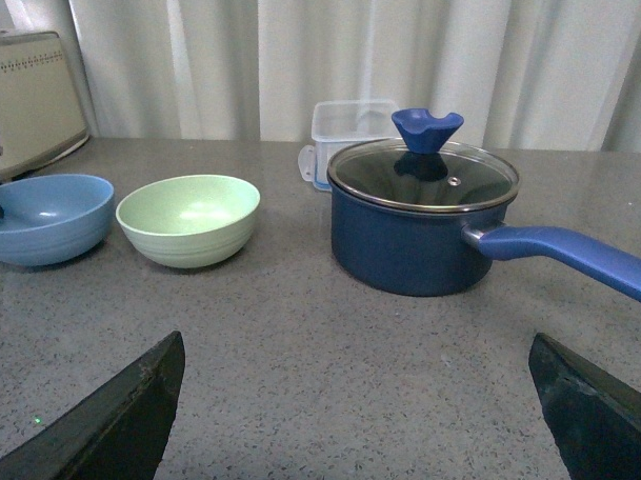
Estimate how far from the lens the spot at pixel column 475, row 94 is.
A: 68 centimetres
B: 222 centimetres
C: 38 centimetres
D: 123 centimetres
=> A
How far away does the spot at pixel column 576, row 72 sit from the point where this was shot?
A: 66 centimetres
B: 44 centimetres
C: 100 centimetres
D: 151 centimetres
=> A
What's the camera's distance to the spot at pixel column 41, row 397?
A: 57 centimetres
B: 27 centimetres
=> B
